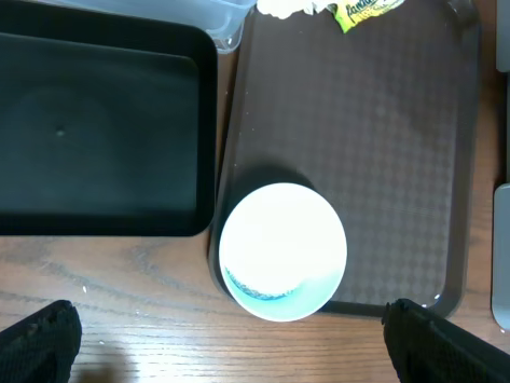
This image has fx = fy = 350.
The side offset from the fingertips to the black tub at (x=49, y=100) works out to 161 mm to the left.
The gripper's remaining advance to be level with the black tub is 242 mm.
To line up on the black tub, the camera view shows the gripper should go up.
